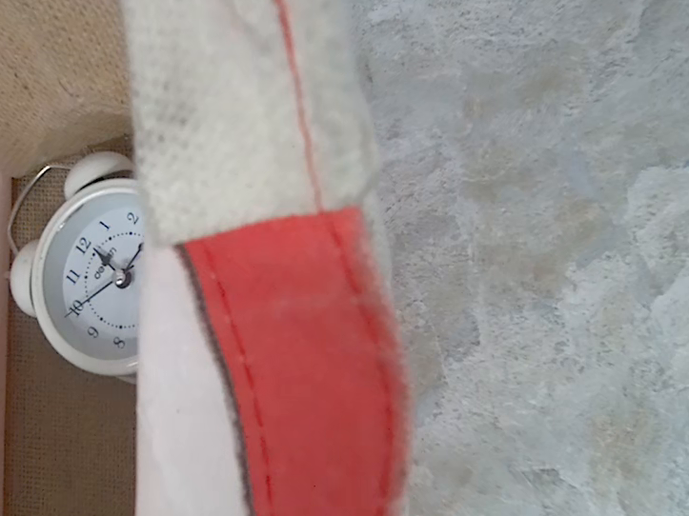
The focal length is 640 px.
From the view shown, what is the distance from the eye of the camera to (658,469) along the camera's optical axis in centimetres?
28.8

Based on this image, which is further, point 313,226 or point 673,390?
point 673,390

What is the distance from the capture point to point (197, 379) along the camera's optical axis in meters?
0.094

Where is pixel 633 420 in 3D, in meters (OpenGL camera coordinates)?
(0.124, -0.068, -0.291)

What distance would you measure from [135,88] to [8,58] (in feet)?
0.500

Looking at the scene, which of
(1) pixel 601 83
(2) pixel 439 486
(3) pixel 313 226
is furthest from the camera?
(1) pixel 601 83

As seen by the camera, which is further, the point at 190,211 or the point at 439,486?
the point at 439,486

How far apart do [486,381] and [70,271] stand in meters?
0.191

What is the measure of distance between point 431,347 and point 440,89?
0.378 ft

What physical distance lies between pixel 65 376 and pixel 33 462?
4.2cm

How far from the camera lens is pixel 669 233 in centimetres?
30.4

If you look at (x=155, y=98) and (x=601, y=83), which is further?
(x=601, y=83)

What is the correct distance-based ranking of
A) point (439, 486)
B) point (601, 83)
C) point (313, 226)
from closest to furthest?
point (313, 226) → point (439, 486) → point (601, 83)

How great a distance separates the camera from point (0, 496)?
0.286 metres

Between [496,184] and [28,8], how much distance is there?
0.209 m

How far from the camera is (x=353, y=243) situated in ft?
0.268

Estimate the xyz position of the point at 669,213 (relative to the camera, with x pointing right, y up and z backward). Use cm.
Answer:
(14.2, 1.7, -30.5)

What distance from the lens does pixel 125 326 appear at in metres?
0.267

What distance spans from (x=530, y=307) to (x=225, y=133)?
0.242 metres

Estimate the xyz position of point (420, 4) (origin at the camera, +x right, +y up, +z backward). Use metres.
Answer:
(0.034, 0.114, -0.329)

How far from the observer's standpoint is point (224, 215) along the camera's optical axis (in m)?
0.086

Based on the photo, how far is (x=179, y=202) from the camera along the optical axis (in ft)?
0.292

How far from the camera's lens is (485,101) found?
12.53 inches
